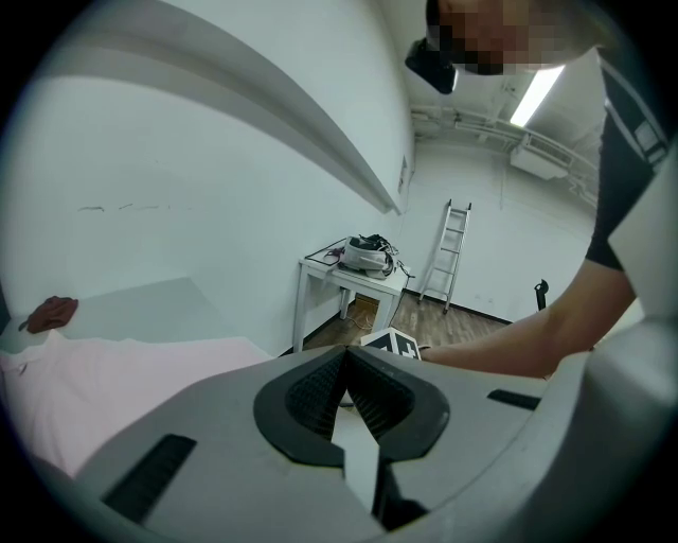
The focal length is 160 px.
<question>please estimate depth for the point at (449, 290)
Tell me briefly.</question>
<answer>Somewhere near 239.6cm.</answer>
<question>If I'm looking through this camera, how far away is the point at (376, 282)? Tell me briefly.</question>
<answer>About 75.8cm.</answer>
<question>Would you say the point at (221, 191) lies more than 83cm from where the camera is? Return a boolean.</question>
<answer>False</answer>
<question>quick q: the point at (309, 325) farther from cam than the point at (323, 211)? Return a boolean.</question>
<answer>True</answer>
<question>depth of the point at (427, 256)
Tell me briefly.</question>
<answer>267.8cm, roughly.</answer>
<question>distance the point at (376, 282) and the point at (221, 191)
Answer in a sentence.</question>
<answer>It's about 73.9cm.</answer>
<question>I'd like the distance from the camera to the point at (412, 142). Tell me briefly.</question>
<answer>Depth: 216.3cm.</answer>
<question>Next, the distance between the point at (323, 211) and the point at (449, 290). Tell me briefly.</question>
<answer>Straight line: 249.5cm.</answer>
